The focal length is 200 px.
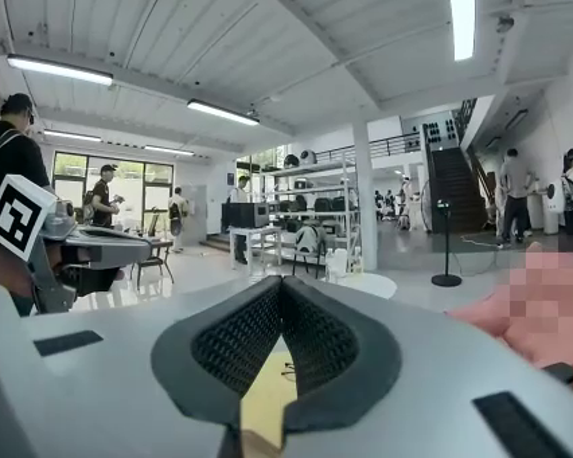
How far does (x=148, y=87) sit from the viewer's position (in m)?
1.898

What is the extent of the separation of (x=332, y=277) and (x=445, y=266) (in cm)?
211.6

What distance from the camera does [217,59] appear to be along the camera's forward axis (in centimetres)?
177.2

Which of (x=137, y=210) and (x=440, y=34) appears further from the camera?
(x=137, y=210)

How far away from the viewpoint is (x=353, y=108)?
3.172 metres

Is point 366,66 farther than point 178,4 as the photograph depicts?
Yes

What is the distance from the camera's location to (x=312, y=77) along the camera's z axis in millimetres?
2171

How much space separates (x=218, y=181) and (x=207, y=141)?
1.394 meters

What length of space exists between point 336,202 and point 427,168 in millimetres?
3114

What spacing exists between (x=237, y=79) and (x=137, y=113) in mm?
2248

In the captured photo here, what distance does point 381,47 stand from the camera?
1434mm

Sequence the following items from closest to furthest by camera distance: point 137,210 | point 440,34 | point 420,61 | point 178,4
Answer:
1. point 178,4
2. point 440,34
3. point 420,61
4. point 137,210

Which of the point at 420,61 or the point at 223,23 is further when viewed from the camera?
the point at 420,61

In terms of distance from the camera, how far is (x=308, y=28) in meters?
1.209

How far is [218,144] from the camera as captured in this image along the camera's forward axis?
4.619m

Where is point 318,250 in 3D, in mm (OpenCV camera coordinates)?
(453, 317, 2985)

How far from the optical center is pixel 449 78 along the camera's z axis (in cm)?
196.5

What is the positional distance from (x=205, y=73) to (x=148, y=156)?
12.995 ft

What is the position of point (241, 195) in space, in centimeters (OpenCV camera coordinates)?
(-96.6, -69.8, 425.6)

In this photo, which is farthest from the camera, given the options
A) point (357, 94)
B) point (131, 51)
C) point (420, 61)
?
point (357, 94)

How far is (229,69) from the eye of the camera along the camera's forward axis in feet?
6.485

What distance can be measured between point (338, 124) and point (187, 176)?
417.5 centimetres

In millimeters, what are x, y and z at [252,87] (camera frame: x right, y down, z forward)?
(-506, -2018, 2452)
